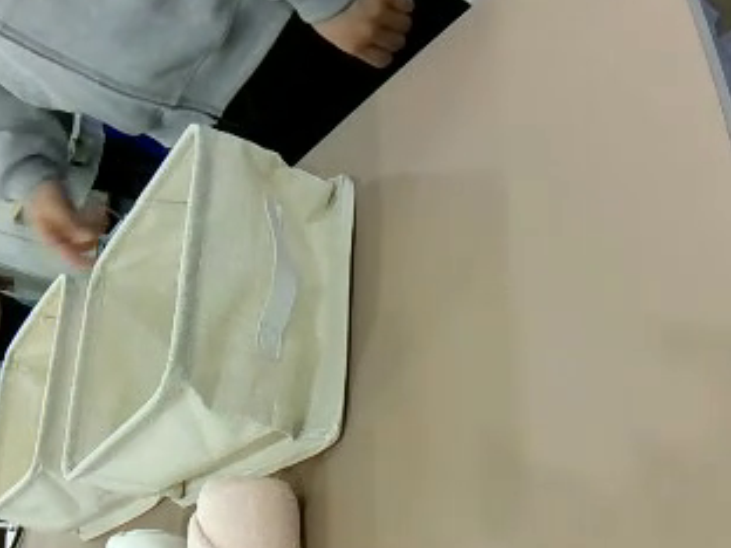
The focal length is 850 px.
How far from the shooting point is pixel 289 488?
1.968 feet

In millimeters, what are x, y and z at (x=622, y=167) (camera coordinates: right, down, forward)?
(133, -57, 425)

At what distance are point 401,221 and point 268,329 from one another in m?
0.12

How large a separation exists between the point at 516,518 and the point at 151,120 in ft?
1.84

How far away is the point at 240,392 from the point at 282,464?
84mm

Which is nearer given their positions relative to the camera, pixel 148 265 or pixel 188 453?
pixel 188 453

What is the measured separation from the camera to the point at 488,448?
44.6 centimetres

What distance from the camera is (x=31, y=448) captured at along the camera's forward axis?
93.2 centimetres

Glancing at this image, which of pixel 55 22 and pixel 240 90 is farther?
pixel 240 90

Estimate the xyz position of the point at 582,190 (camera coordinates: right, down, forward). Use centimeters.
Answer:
(11.7, -4.6, 44.7)

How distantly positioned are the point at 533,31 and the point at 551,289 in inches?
7.09

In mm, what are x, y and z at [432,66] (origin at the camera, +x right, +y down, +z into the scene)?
(50, -153, 612)

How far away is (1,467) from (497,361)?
0.73 meters

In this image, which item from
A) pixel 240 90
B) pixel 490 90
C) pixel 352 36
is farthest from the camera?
pixel 240 90

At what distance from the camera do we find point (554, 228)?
45.6cm

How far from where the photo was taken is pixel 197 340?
1.709ft

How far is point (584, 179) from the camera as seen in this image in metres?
0.45

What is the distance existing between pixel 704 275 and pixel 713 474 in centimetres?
9.0

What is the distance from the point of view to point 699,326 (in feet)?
1.18

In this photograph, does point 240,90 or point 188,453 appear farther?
point 240,90

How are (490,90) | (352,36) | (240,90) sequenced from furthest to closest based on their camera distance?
(240,90)
(352,36)
(490,90)

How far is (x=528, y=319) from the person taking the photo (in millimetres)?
451

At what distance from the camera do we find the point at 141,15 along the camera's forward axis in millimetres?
690
